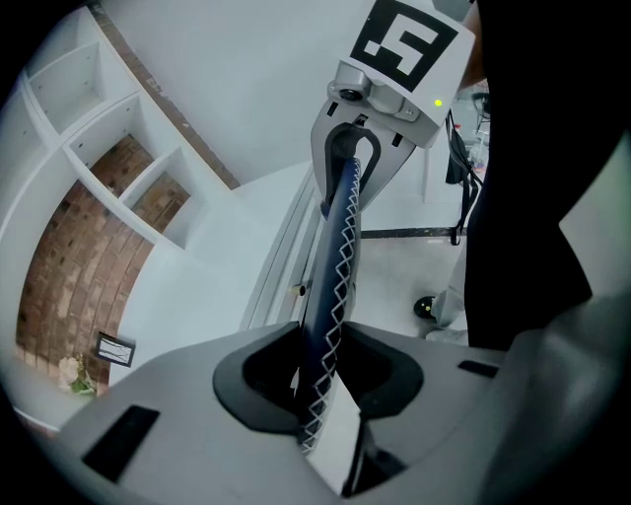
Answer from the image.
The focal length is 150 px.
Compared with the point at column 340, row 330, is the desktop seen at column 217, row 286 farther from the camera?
Yes.
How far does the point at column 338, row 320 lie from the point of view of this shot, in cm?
Maybe 9.1 centimetres.
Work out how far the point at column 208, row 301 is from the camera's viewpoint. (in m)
The depth is 0.224 metres.
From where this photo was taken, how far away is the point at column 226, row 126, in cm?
55.0 centimetres.
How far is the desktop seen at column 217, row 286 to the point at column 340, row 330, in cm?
Straight line: 23.8 centimetres.
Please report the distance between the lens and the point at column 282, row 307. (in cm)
The camera is 25.0 centimetres from the point at column 282, row 307.
